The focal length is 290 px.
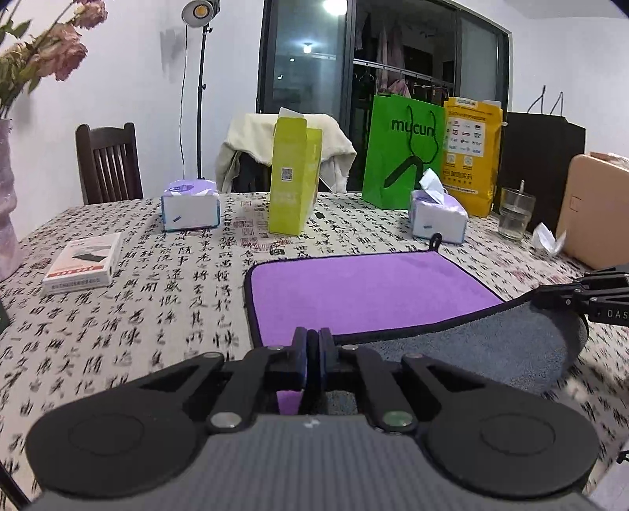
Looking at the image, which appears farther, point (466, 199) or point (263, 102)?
point (263, 102)

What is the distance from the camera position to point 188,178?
5.400 ft

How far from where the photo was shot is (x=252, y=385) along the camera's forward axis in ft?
0.241

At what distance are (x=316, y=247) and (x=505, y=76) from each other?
121.47 inches

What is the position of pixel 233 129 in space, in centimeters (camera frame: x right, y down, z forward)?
(-38.0, -63.6, 126.4)

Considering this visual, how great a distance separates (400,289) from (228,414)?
290 mm

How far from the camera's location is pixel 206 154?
5.437ft

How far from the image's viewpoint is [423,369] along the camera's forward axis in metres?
0.079

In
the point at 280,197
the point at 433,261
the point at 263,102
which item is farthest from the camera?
the point at 263,102

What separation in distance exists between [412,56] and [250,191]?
3.112 metres

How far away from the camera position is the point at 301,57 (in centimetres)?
175.9

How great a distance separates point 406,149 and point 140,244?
0.581 m

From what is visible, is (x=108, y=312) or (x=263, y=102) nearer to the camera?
(x=108, y=312)

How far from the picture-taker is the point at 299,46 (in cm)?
171.3

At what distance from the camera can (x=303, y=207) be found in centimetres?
45.9

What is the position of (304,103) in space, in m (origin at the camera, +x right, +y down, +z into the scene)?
(-0.065, -1.170, 1.927)

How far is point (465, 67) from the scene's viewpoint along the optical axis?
6.437 ft

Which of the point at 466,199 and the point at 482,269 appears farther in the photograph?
the point at 466,199

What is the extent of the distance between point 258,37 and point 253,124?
2.918 ft

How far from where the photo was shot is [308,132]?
40.1cm

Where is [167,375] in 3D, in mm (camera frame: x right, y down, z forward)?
(-43, 33, 75)

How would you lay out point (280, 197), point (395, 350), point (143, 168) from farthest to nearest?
point (143, 168), point (280, 197), point (395, 350)

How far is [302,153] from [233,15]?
1.849 metres
